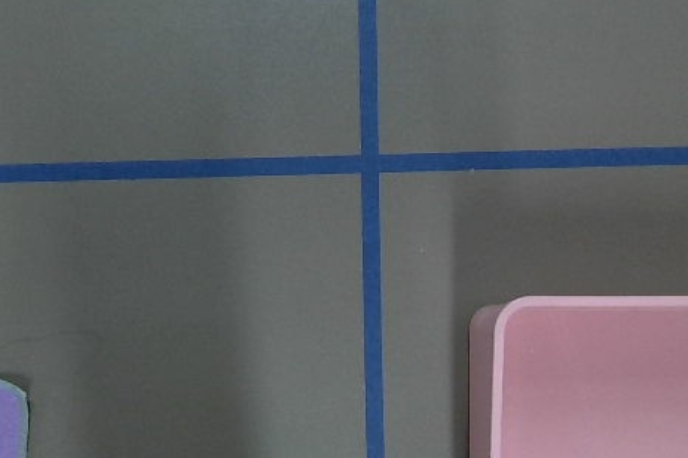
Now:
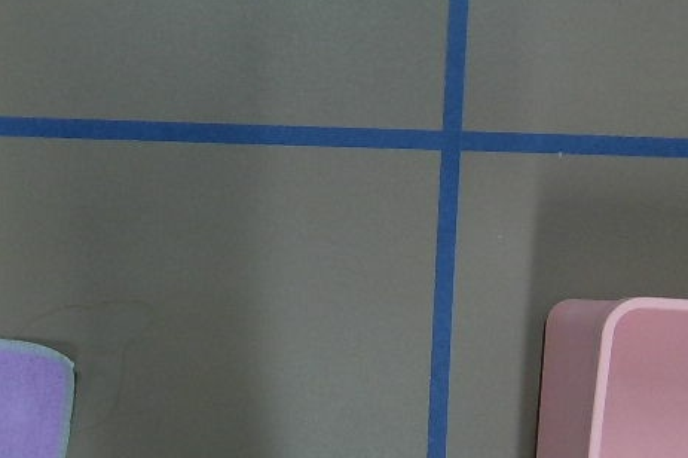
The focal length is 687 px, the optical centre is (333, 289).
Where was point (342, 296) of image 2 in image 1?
[277, 315]
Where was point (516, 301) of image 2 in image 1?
[441, 310]
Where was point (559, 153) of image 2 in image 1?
[471, 170]
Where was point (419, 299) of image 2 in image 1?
[350, 314]
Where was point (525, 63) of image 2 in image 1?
[434, 88]
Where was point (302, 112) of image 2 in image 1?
[229, 145]
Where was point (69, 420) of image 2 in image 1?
[24, 447]
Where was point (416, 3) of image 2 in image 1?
[329, 40]
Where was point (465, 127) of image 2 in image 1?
[381, 150]
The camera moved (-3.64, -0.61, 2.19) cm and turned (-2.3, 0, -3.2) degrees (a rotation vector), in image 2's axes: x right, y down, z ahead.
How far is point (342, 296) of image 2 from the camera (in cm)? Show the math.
Same point in image 1: (277, 315)
Lens distortion: small
Without the rotation = (277, 315) rotated by (2.3, 0, 3.2) degrees = (276, 284)
Parallax in x = 276 - 342 = -66 px
Pixels from centre = 276 - 333 = -57 px
Depth = (focal length × move right - pixels from centre × move ahead) / parallax = (687 × (-3.64) - (-57) × 2.19) / (-66) = (-2500.68 - (-124.83)) / (-66) = -2375.85 / (-66) = 36.0 cm
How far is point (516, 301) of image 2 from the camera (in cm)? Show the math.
Same point in image 1: (441, 310)
Lens distortion: small
Without the rotation = (441, 310) rotated by (2.3, 0, 3.2) degrees = (440, 288)
Parallax in x = 440 - 516 = -76 px
Pixels from centre = 440 - 333 = 107 px
Depth = (focal length × move right - pixels from centre × move ahead) / parallax = (687 × (-3.64) - 107 × 2.19) / (-76) = (-2500.68 - 234.33) / (-76) = -2735.01 / (-76) = 36.0 cm
